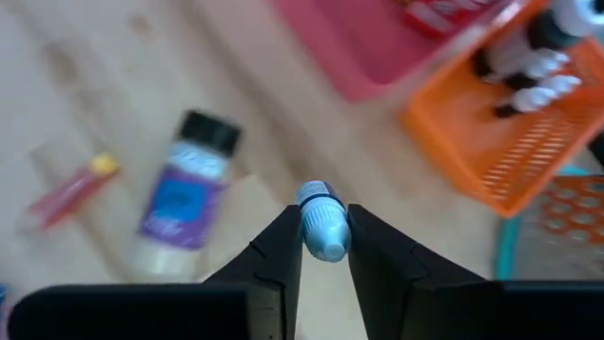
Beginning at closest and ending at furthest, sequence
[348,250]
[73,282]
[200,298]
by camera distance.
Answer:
[200,298] < [348,250] < [73,282]

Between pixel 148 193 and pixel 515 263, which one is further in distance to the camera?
pixel 515 263

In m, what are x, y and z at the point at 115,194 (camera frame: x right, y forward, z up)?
(-0.145, 0.240, -0.019)

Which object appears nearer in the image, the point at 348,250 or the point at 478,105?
the point at 348,250

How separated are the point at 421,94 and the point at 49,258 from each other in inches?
11.75

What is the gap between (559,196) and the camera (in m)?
0.25

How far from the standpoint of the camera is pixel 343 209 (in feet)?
0.35

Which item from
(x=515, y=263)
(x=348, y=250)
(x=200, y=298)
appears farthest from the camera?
(x=515, y=263)

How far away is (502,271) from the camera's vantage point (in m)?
0.27

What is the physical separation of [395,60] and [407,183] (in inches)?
4.33

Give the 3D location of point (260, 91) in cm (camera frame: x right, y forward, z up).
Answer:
(-3.5, 26.0, 6.5)

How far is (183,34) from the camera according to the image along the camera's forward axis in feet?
0.84

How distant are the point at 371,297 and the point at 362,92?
0.17 metres

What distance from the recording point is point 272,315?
0.05m

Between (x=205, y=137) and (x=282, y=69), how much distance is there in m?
0.10

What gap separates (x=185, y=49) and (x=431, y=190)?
0.24 m

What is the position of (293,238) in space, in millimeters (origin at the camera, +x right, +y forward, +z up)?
(-2, 79, -17)

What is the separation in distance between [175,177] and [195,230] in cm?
3.7

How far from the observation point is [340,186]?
26.3cm

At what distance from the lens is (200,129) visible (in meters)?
0.21

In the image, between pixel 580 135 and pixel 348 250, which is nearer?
pixel 348 250

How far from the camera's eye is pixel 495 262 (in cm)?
27.6

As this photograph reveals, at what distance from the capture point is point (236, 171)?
25.3cm
